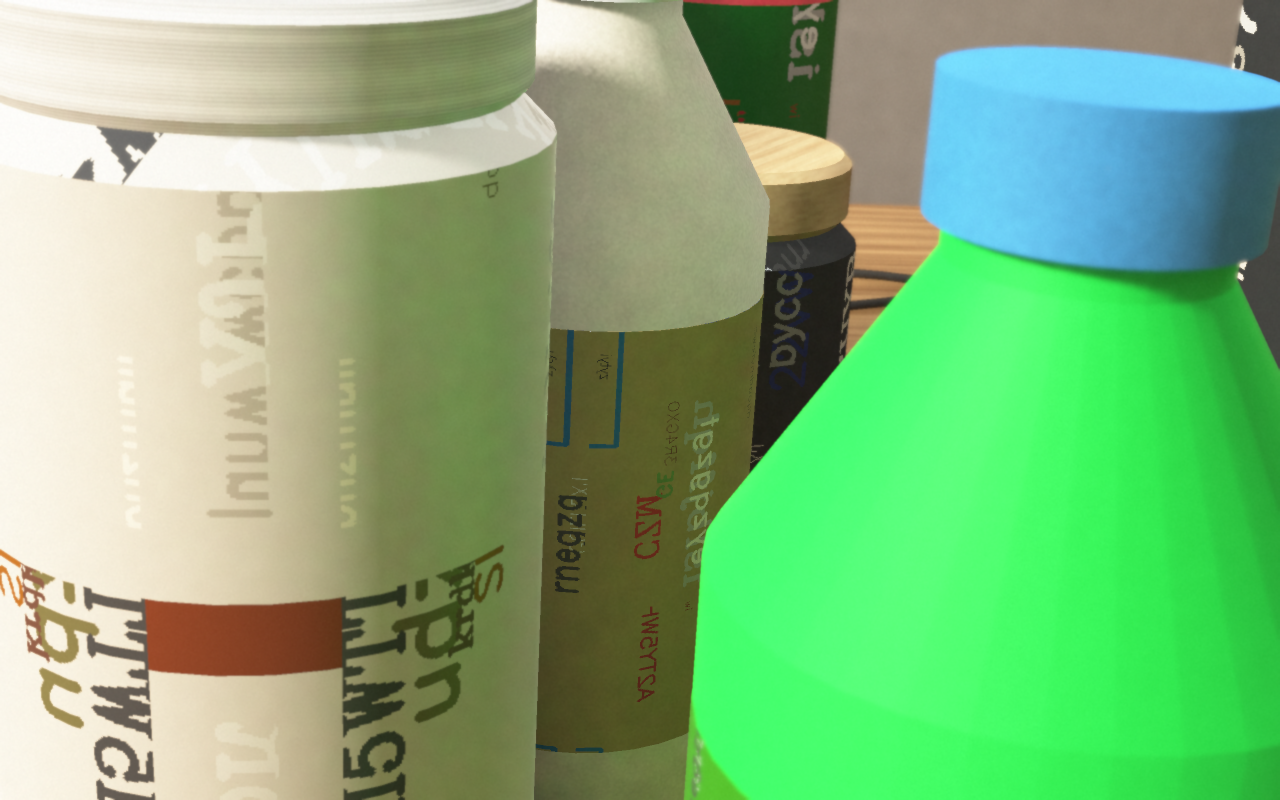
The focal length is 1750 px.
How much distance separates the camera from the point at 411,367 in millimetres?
212

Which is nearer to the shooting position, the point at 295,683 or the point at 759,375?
the point at 295,683

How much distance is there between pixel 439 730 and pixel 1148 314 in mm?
123

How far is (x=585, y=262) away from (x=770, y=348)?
0.106 meters

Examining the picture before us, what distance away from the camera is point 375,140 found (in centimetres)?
20.4

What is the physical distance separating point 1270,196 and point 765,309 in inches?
8.98

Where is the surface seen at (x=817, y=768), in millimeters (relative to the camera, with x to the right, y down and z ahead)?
(15, 31, 149)

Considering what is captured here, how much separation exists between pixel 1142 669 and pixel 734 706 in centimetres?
3.7

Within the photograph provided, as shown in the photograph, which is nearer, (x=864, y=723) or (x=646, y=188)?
(x=864, y=723)

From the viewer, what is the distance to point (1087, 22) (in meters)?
3.783

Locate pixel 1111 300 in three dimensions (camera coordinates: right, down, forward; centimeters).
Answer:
(3.9, -0.8, 14.5)

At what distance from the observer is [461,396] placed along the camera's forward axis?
0.718 feet

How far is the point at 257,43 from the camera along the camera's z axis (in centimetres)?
19.4

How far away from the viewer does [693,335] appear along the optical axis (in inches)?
11.30

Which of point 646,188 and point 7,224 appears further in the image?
point 646,188

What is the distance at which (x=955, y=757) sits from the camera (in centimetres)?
14.1

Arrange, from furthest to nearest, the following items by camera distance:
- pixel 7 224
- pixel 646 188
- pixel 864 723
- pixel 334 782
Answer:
pixel 646 188 > pixel 334 782 > pixel 7 224 > pixel 864 723

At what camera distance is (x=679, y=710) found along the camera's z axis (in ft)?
1.027

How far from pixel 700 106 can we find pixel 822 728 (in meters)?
0.159

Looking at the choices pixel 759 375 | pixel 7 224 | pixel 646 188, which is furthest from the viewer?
pixel 759 375

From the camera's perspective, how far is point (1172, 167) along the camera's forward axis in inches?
5.47

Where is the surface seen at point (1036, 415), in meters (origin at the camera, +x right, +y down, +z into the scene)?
(0.032, 0.001, 0.144)

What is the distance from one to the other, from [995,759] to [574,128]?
0.161 m
